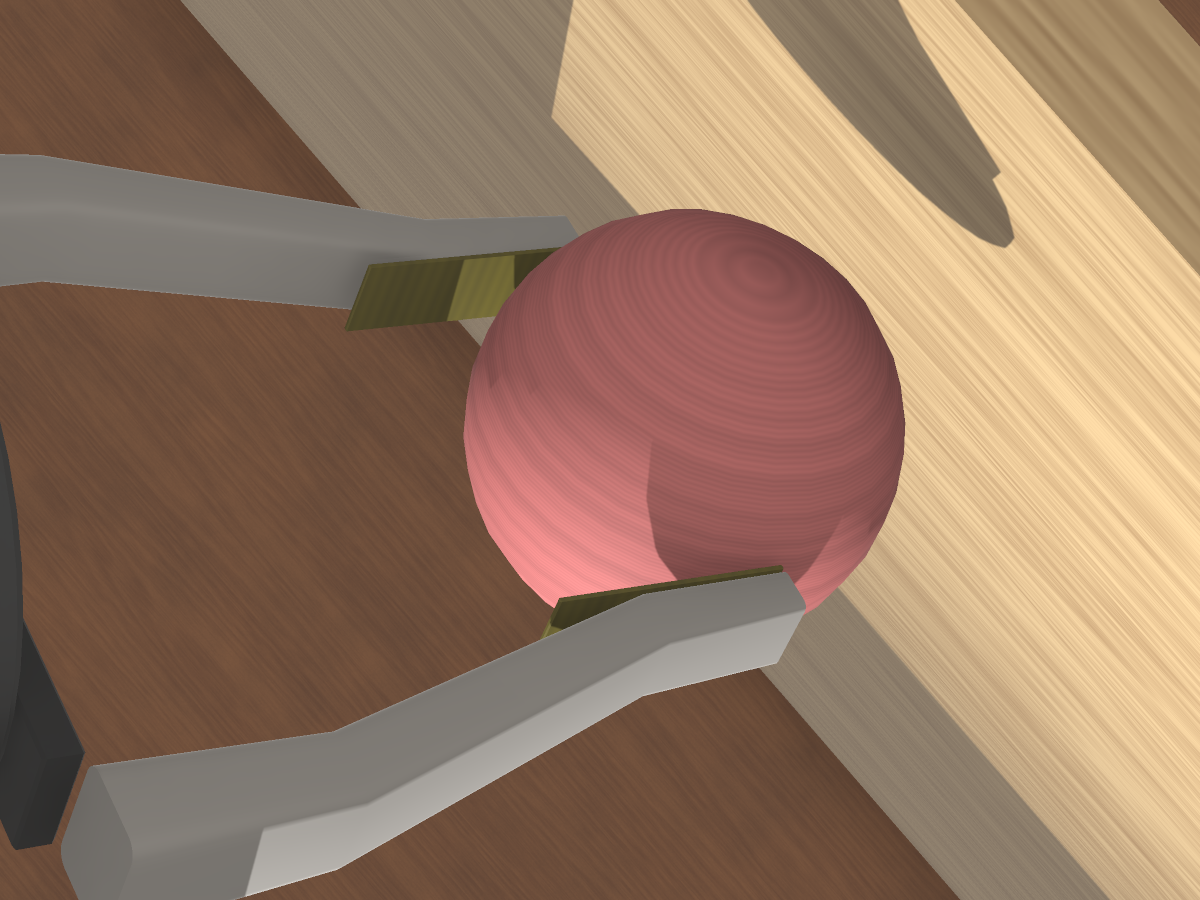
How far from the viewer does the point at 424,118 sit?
1.180m

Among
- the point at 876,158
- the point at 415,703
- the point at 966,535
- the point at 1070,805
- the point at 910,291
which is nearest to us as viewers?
the point at 415,703

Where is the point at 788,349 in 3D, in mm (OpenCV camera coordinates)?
(27, -14, 533)

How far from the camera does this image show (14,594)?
1.511ft

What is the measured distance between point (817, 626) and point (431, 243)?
2.504 feet

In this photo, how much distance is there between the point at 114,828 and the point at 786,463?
12.1cm

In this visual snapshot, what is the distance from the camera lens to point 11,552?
46.0 centimetres

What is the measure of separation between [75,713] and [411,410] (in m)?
0.211

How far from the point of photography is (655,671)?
522 millimetres

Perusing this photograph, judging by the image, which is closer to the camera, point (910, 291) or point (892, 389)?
point (892, 389)

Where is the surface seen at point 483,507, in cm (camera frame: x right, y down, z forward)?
(-1.7, 0.9, 55.2)

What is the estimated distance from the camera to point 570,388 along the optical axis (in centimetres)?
53.3

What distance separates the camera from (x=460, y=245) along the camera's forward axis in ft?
1.849

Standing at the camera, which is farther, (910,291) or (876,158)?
(910,291)

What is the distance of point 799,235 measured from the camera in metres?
0.723

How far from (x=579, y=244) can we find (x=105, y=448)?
3.967 ft

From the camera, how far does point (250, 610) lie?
1.730 meters
